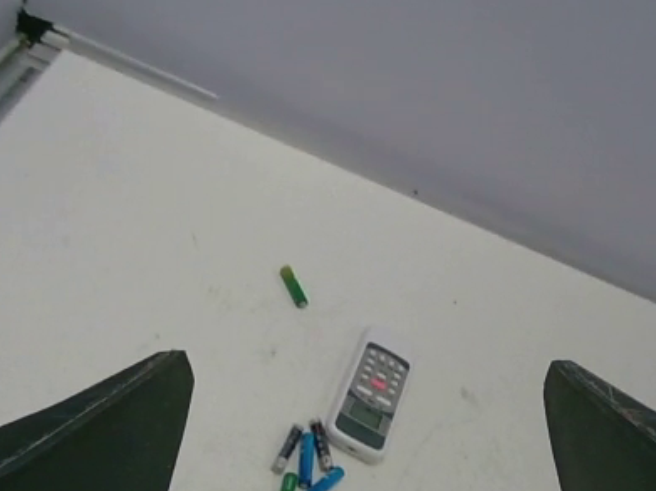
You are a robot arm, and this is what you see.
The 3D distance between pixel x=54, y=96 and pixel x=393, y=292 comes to 38.1 centimeters.
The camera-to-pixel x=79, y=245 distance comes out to 56.5 centimeters.
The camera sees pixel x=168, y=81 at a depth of 76.6 centimeters.
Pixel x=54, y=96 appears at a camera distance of 67.3 centimeters.
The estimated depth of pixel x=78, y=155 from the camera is 63.3 centimeters.
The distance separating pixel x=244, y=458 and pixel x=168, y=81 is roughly 45.3 centimeters.
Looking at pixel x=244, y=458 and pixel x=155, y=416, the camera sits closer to pixel x=155, y=416.
